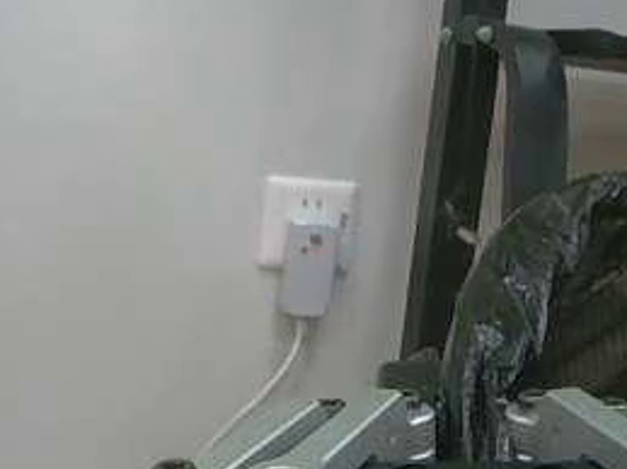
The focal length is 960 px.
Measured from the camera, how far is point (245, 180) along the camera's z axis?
2.855ft

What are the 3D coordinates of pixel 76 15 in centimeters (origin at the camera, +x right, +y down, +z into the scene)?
(-19.8, -18.6, 81.1)

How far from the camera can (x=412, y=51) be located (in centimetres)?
87.7

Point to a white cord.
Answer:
[298, 337]

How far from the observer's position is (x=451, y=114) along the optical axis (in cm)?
74.8

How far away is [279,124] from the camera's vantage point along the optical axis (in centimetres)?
86.6

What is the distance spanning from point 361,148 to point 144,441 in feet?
1.092

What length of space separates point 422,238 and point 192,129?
0.753 ft

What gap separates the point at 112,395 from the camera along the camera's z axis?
2.907 ft

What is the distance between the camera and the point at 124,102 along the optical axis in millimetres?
834

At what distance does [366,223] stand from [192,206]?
0.534ft

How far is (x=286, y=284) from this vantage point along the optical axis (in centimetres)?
86.8

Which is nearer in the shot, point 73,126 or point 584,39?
point 584,39

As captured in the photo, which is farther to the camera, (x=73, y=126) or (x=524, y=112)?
(x=73, y=126)

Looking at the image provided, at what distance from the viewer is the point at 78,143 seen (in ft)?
2.736

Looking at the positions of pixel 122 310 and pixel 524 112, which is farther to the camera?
pixel 122 310

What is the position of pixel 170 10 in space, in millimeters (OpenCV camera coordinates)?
(-122, -195, 825)

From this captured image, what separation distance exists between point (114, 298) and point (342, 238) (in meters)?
0.210
